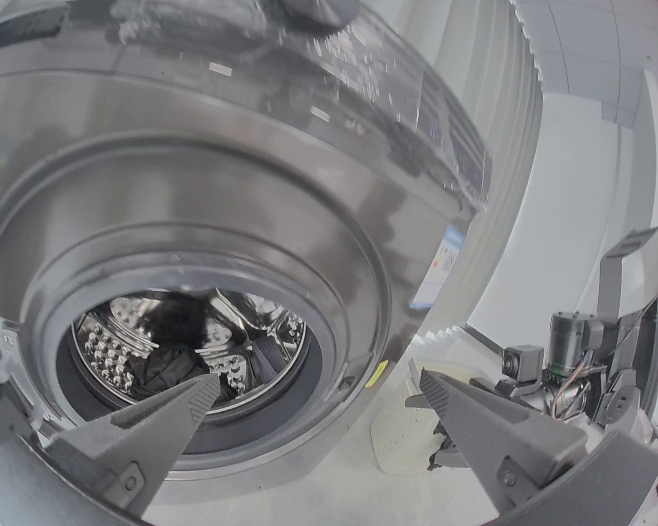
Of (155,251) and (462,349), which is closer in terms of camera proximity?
(155,251)

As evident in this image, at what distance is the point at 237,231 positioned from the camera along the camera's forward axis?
0.13 metres

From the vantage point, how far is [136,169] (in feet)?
0.28

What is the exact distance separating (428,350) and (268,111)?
1.71 metres

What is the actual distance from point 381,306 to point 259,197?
173 mm

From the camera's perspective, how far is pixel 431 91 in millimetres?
147

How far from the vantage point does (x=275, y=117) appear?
0.343 feet

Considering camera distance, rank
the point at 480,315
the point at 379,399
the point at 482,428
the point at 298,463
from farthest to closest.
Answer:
the point at 480,315, the point at 379,399, the point at 298,463, the point at 482,428

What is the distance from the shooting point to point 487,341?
194.2 cm

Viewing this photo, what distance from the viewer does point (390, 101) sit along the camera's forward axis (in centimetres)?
12.6

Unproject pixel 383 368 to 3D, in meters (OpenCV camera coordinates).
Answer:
(0.086, 0.162, 0.308)

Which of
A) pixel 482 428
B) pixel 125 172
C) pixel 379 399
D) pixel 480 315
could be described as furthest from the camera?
pixel 480 315

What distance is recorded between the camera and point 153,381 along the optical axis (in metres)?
0.31

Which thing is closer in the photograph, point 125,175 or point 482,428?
point 482,428

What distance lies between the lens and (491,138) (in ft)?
3.15

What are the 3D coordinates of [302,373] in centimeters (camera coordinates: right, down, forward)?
(-3.6, 15.8, 28.8)

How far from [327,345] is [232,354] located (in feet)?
1.36

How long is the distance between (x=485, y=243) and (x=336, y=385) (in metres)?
1.73

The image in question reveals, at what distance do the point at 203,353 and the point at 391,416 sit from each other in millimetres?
602

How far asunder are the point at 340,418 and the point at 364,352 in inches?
6.50

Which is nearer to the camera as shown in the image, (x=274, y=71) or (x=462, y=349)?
(x=274, y=71)

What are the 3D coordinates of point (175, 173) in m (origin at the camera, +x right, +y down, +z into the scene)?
(-0.083, -0.050, 0.097)

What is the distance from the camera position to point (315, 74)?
0.10m
